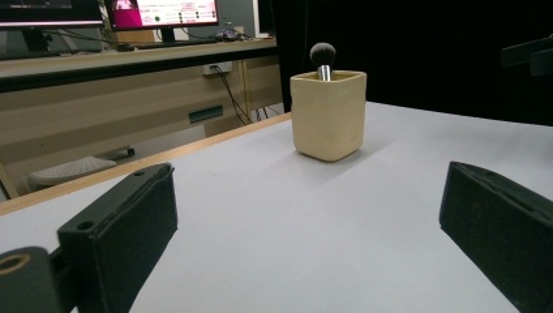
how far away is the makeup brush located at [322, 58] from the camera in this shot
A rough figure will do.
16 inches
Is the cream square cup located at [329, 114] nearer the camera than the spot at pixel [414, 260], or is it the reverse?
the spot at pixel [414, 260]
The spot at pixel [69, 197] and the spot at pixel [317, 251]: which of them is farther from the lens?
the spot at pixel [69, 197]
Is the spot at pixel [261, 50] less than 30 inches from the camera? (yes/no)
no
whats closer to the camera the spot at pixel [178, 141] or the spot at pixel [335, 257]
the spot at pixel [335, 257]
Estimate how far from the lens the spot at pixel [335, 114] is. A rough figure will do.
14 inches
